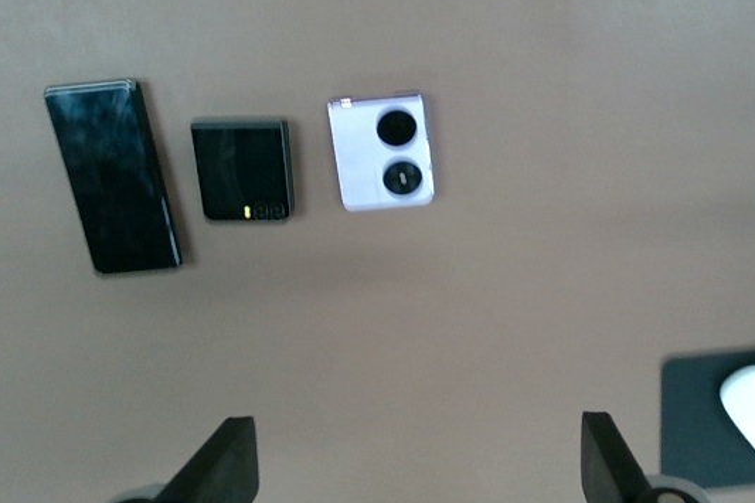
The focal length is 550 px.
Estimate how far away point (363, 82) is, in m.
0.43
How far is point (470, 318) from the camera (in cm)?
49.1
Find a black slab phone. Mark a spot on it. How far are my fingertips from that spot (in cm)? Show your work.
Where the fingertips would meet: pixel (421, 424), depth ≈ 16.4 cm
Black slab phone: pixel (101, 122), depth ≈ 42.7 cm
Ahead = object depth − fingertip depth = 42.7 − 16.4 = 26.3 cm
Right of the fingertips ≈ -26.8 cm
Down from the fingertips ≈ -13.7 cm
Distance = √(ahead² + right² + down²) = √(26.3² + (-26.8)² + (-13.7)²) = 40.0 cm
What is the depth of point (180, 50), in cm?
42.1
